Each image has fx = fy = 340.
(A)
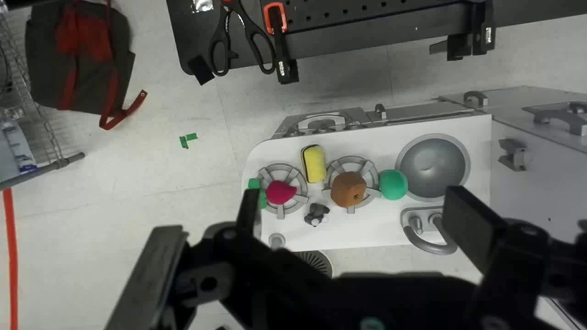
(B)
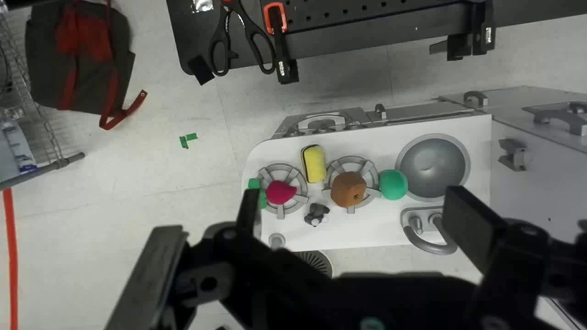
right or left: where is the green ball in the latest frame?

right

